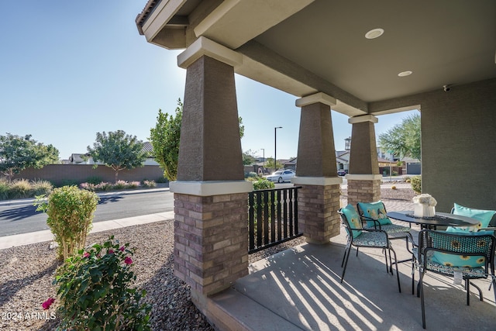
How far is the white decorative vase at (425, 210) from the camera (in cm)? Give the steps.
Opposite edges: (413, 210), (435, 210)
Actual size ~ 29.2 cm
Apparent size = 435 - 413 = 22 px
Focal length ~ 220 px
Depth = focal length * actual size / apparent size = 220 * 29.2 / 22 = 292.0 cm
